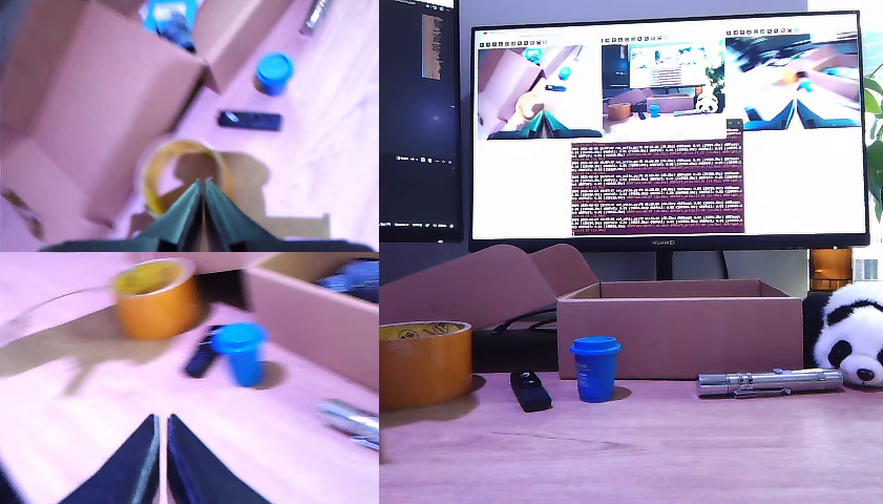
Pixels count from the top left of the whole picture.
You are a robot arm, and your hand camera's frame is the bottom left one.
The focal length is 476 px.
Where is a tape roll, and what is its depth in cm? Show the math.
Location: (158, 297)
Endpoints: (115, 307), (198, 291)
Span in pixels = √((198 - 115)² + (307 - 291)²) = 85 px
Physical span ≈ 8.4 cm
Distance = focal length · physical span / span in pixels = 476 · 8.4 / 85 = 47.0 cm
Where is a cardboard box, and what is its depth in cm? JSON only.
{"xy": [359, 316], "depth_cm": 30.9}
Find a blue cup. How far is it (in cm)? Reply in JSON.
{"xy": [239, 351], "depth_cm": 34.9}
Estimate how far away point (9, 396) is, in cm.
44.2
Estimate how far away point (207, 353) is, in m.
0.410
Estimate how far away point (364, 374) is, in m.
0.332
